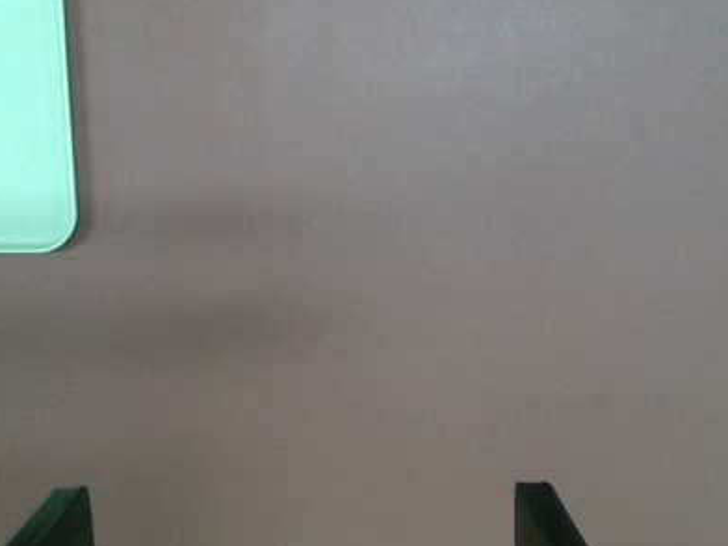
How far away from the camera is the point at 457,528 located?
689 millimetres

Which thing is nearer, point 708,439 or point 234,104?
point 234,104

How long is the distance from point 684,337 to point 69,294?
1.802ft

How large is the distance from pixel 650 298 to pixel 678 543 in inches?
9.61

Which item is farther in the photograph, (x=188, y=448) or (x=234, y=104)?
(x=188, y=448)

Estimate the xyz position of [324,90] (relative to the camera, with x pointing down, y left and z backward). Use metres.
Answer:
(-0.154, 0.034, -0.597)

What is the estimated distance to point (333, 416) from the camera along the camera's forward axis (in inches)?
26.05

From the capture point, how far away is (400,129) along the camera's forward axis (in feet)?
1.99

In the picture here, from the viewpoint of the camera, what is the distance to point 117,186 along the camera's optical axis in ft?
2.00

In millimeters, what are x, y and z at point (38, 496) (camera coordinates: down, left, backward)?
(208, 304, -673)

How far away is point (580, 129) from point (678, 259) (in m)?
0.15

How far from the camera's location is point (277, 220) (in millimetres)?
620

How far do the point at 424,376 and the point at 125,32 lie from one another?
0.39m

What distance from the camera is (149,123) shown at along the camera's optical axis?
1.968 feet

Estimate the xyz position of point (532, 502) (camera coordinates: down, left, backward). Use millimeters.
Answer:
(45, -33, -143)

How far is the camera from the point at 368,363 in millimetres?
651

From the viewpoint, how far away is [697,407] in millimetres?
667

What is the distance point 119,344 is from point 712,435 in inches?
21.54

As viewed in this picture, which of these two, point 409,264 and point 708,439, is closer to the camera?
point 409,264

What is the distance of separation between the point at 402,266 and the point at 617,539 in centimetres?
33.6

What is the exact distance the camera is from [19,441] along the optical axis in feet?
2.17
